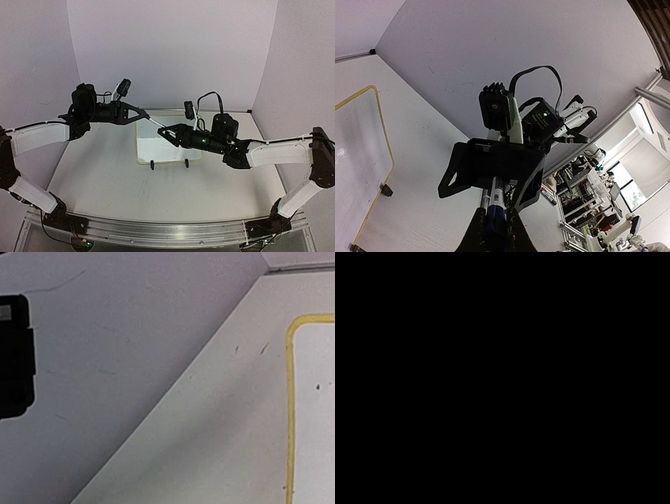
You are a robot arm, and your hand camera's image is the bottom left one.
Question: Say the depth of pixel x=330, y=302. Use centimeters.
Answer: 58.1 centimeters

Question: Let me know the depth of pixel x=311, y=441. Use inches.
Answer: 11.1 inches

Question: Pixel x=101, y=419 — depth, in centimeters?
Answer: 69.0 centimeters

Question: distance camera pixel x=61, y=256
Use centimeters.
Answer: 62.4 centimeters

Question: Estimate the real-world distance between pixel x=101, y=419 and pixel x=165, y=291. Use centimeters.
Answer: 26.2 centimeters

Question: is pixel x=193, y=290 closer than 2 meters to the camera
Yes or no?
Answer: yes

